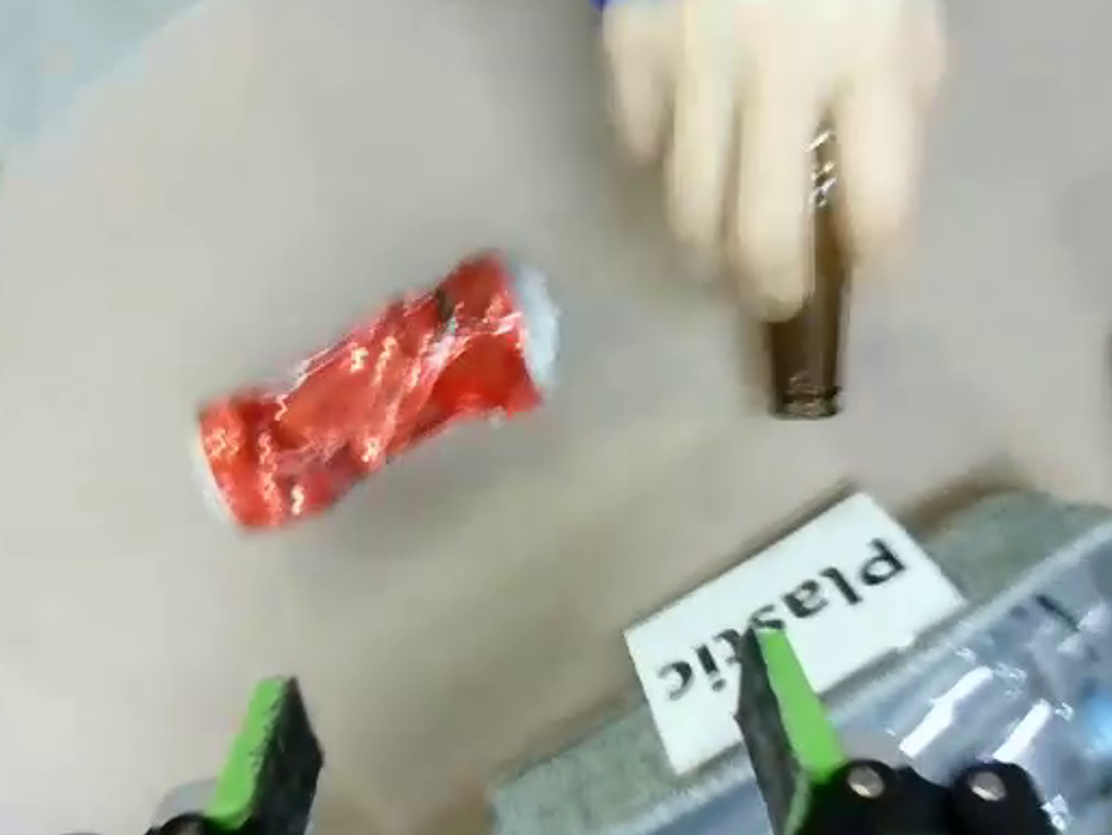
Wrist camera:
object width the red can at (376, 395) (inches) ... 2
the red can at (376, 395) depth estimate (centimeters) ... 26
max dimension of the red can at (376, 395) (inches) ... 5
